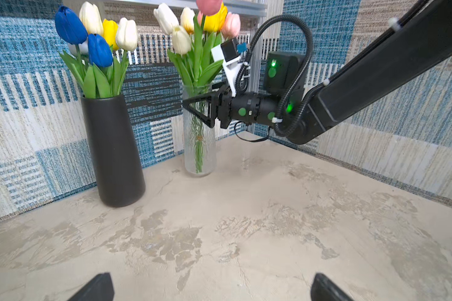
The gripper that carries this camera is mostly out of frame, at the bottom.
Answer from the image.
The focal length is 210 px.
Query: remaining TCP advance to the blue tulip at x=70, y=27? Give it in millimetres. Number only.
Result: 280
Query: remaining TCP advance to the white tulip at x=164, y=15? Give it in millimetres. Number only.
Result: 374
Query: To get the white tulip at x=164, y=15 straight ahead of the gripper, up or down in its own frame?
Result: up
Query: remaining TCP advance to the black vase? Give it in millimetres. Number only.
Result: 307
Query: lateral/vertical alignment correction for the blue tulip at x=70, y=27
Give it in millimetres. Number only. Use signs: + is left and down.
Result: [189, -121]
